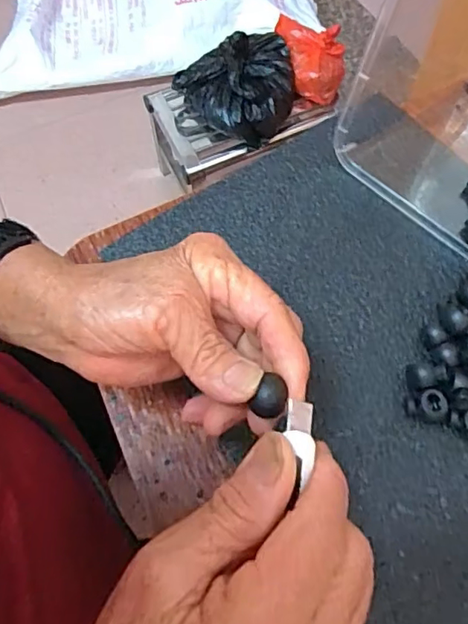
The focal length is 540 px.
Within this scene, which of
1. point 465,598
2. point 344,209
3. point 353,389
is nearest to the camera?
point 465,598

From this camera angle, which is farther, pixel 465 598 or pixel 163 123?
pixel 163 123

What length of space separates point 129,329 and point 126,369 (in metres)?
0.034

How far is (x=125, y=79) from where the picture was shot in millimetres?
1051

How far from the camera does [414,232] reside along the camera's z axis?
1.159ft

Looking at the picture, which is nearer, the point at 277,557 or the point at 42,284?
the point at 277,557

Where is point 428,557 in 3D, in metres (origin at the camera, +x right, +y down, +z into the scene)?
(0.093, 0.111, 0.289)

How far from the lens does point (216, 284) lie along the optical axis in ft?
0.800

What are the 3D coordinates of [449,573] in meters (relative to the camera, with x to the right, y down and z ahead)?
(0.101, 0.116, 0.286)

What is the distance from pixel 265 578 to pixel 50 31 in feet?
3.899

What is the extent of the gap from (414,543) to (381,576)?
0.072 ft

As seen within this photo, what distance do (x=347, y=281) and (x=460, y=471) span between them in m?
0.116

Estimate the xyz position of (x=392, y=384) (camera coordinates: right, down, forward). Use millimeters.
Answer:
(88, 36, 319)

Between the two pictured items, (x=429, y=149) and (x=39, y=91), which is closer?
(x=429, y=149)

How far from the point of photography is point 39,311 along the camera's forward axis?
0.848 feet

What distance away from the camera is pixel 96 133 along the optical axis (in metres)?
1.093

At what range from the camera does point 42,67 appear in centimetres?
104.9

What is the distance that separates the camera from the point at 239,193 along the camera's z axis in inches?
14.51

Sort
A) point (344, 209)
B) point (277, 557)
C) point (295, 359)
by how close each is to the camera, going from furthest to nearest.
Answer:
point (344, 209) > point (295, 359) > point (277, 557)

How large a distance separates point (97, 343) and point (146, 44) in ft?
3.296

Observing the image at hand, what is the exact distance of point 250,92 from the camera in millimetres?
731

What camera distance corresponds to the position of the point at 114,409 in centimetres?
32.9

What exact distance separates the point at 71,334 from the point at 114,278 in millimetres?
32
